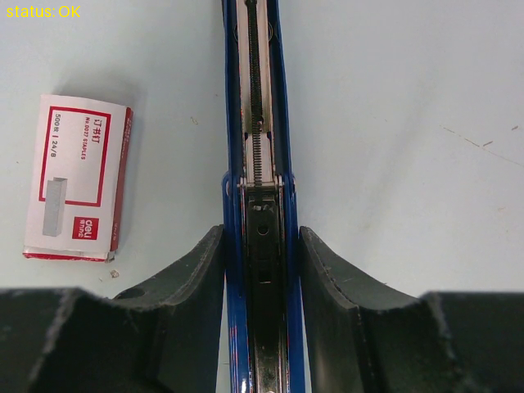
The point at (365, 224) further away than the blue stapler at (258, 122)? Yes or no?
Yes
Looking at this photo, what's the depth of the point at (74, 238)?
Approximately 14 cm
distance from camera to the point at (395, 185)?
Approximately 17 cm
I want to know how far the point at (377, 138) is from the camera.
Approximately 17 cm
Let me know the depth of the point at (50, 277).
Approximately 15 cm
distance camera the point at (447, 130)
Approximately 17 cm
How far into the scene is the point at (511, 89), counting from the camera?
Approximately 18 cm
